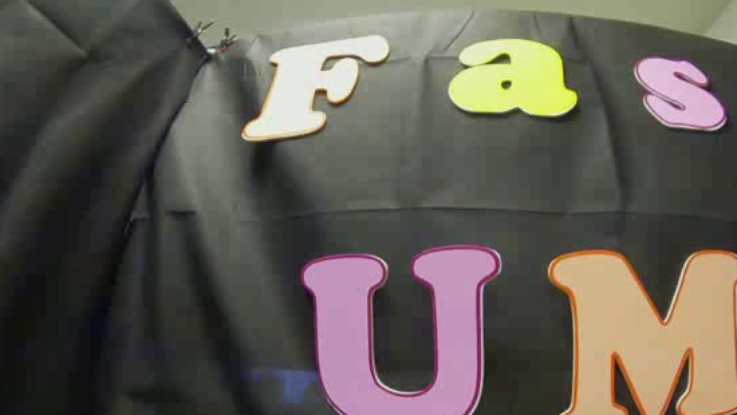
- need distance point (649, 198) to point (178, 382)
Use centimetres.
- 86.7 cm
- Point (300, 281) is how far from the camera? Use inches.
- 26.6 in
